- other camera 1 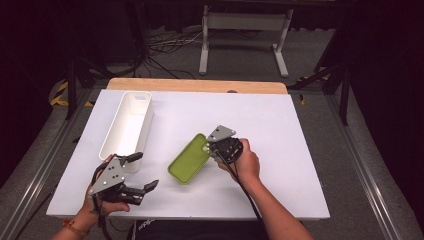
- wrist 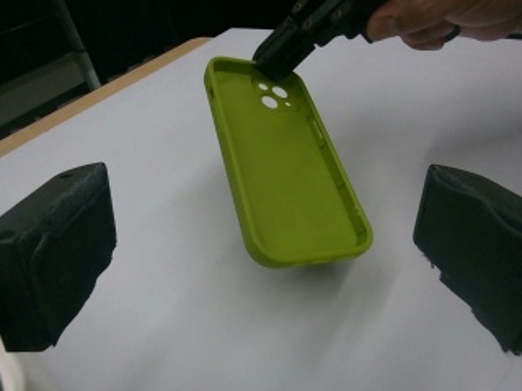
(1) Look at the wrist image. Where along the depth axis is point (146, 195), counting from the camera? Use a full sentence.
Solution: From the lens, point (146, 195) is about 31.3 cm away.
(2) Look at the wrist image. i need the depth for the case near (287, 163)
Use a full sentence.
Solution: From the lens, the case near (287, 163) is about 22.6 cm away.
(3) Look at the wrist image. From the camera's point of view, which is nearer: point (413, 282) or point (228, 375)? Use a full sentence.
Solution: Point (413, 282) and point (228, 375) differ in depth, and the closer of them is point (228, 375).
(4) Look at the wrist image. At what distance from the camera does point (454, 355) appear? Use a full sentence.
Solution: The photo places point (454, 355) at a depth of 18.2 cm.
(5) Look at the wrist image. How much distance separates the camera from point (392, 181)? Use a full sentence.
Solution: Point (392, 181) appears at a camera distance of 29.0 cm.
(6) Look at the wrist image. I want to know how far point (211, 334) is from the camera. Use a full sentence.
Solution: The photo places point (211, 334) at a depth of 20.4 cm.
